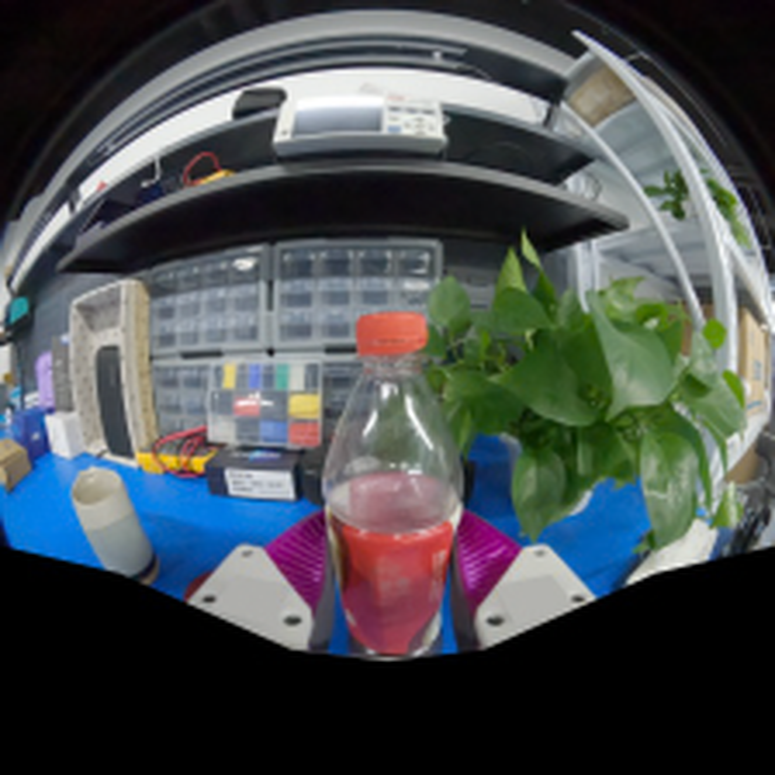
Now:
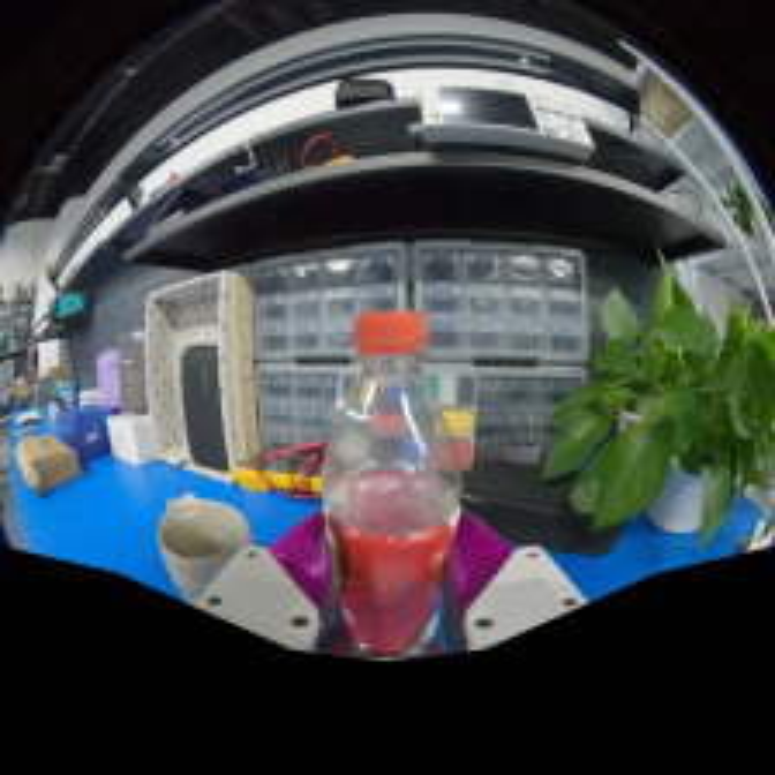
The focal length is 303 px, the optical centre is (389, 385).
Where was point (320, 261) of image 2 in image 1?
[201, 265]
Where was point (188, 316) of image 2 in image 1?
[102, 319]
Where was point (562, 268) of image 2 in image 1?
[415, 259]
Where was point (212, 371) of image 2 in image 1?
[116, 369]
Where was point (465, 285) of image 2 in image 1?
[319, 280]
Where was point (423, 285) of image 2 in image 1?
[281, 282]
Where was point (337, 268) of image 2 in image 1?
[213, 270]
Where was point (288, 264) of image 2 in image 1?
[177, 269]
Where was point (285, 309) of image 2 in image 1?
[173, 310]
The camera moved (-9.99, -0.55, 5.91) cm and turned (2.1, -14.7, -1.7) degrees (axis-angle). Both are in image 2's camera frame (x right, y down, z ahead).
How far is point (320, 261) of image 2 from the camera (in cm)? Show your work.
Match in image 1: (201, 265)
Lens distortion: too large to triangulate
Depth ≈ 46.5 cm
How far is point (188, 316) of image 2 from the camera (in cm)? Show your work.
Match in image 1: (102, 319)
Lens distortion: too large to triangulate
Depth ≈ 52.0 cm
